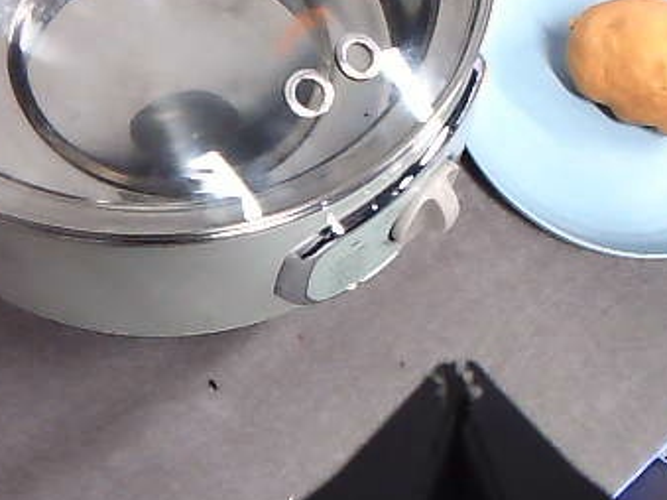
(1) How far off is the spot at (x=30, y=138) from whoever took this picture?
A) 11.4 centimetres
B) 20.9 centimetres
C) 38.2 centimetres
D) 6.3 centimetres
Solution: C)
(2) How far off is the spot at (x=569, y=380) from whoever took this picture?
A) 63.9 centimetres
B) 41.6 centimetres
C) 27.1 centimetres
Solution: B)
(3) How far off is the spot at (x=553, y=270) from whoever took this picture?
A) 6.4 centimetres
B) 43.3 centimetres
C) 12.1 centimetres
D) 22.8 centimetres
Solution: B)
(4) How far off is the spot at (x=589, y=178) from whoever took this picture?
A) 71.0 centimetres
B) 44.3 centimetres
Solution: B)
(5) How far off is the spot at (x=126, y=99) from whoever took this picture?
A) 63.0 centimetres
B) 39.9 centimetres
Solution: B)
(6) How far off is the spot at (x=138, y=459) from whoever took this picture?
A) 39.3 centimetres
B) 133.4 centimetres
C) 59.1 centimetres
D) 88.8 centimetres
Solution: A)
